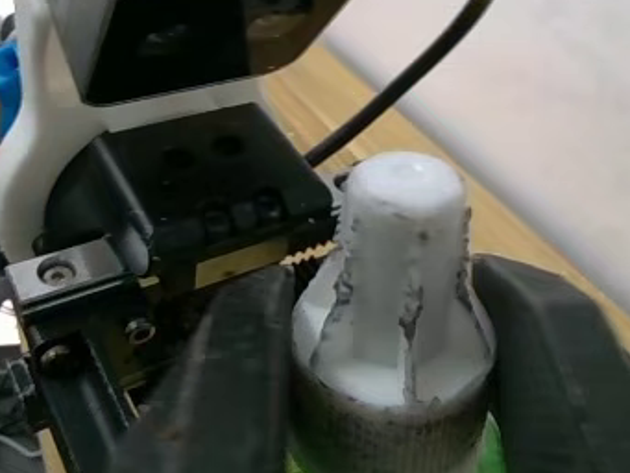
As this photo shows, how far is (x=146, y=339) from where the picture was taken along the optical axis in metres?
0.13

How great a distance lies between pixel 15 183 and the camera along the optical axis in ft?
0.45

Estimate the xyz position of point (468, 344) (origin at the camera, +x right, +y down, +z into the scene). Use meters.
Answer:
(0.018, 0.013, 0.085)

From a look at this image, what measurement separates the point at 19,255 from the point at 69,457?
4.9cm

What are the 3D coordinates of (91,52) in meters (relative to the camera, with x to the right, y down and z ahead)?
(-0.032, -0.026, 0.101)

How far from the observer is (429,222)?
0.252 ft

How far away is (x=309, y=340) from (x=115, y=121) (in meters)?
0.07

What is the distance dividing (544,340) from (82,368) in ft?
0.28

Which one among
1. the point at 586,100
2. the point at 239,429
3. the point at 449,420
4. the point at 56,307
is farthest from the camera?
the point at 586,100

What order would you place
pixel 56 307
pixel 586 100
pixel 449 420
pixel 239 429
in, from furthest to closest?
pixel 586 100, pixel 56 307, pixel 449 420, pixel 239 429

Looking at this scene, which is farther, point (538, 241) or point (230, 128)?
point (538, 241)

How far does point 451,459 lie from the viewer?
8.9 centimetres

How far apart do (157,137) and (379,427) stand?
0.241 feet

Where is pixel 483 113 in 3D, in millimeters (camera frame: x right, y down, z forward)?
(106, -77, 445)

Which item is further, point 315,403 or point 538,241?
point 538,241

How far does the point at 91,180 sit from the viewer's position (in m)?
0.13

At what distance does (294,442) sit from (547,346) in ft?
0.12

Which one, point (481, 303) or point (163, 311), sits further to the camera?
point (163, 311)

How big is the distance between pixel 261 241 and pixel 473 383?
0.184ft

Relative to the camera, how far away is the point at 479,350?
0.08 m

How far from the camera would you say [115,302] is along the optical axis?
0.13 metres

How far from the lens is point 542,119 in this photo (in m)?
0.39

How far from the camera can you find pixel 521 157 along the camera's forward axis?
0.42m
